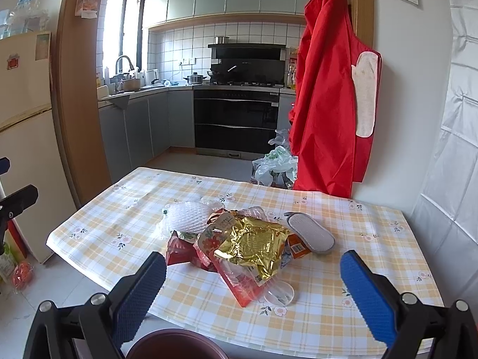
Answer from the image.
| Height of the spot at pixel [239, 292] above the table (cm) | 4.0 |
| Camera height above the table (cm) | 41.3 |
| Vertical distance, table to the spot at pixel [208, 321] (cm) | 0.0 |
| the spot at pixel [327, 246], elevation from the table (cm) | 1.7 |
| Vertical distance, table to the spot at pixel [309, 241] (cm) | 1.9 |
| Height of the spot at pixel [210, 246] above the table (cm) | 10.0 |
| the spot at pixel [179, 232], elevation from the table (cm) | 7.1 |
